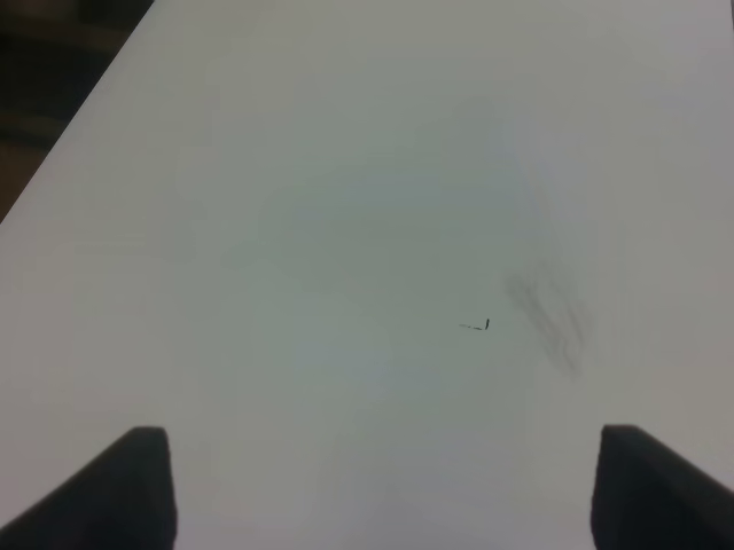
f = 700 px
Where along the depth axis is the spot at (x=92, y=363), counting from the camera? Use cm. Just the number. 40
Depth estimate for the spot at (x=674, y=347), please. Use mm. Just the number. 413
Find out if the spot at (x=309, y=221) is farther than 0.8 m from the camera Nope.
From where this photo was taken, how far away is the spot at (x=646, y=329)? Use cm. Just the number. 42
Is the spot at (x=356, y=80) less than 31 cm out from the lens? Nope.
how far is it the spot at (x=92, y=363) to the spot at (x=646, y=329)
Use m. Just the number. 0.32
